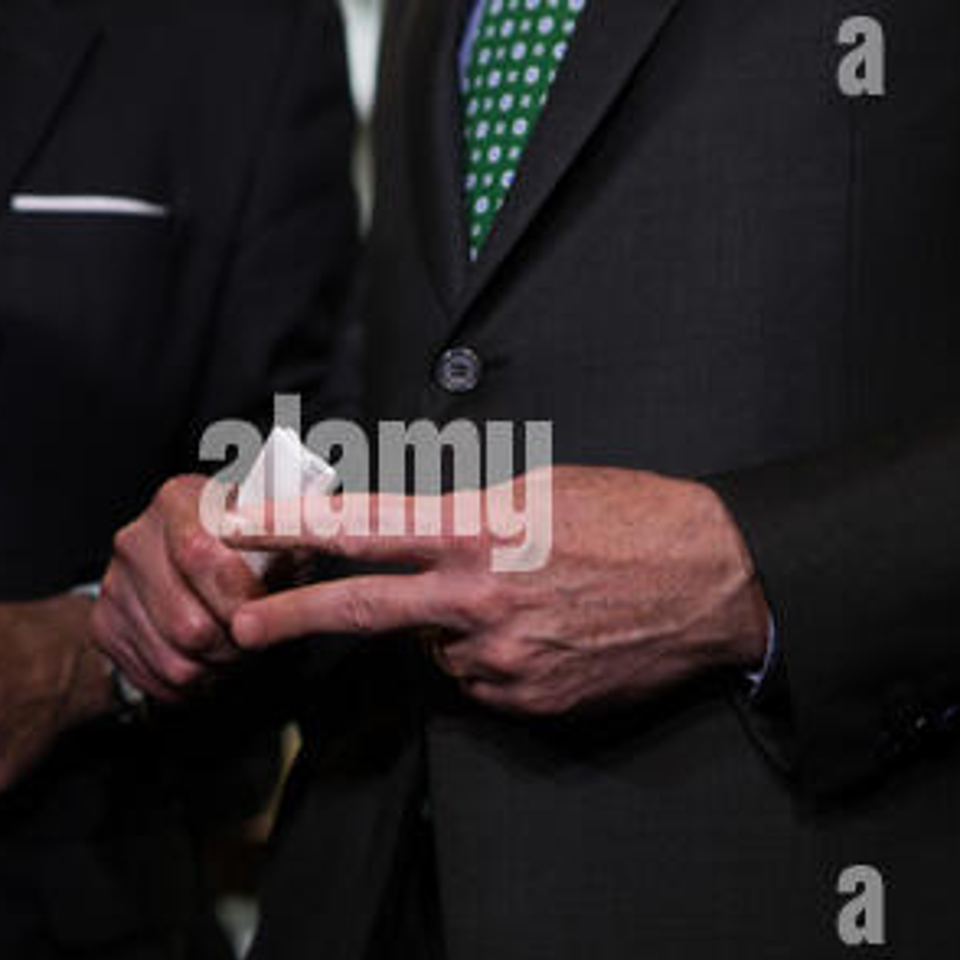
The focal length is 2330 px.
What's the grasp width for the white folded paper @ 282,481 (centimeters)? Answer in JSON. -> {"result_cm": 3.1}
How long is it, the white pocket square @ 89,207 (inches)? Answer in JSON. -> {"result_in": 3.3}
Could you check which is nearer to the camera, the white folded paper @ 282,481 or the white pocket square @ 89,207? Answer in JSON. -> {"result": "white folded paper"}
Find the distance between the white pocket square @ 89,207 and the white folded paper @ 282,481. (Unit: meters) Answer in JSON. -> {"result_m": 0.363}
